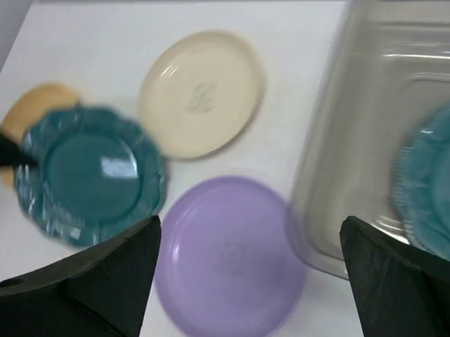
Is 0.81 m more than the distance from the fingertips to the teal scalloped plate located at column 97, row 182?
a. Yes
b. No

a

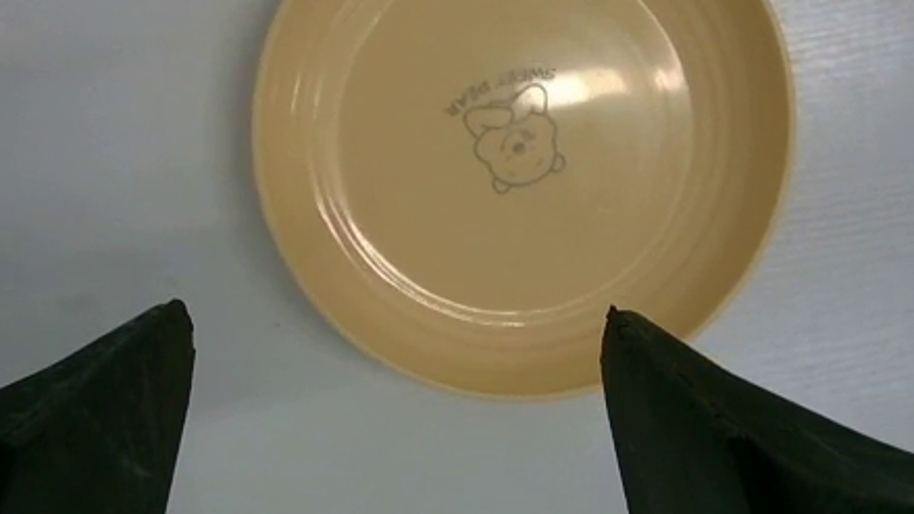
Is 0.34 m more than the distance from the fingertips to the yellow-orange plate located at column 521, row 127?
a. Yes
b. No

a

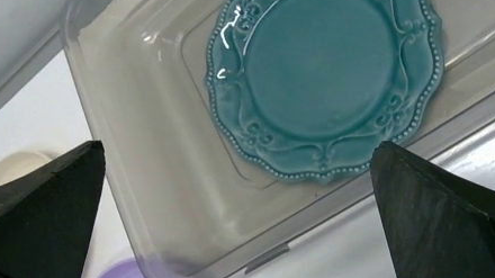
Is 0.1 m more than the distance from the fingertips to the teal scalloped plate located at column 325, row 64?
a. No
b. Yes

a

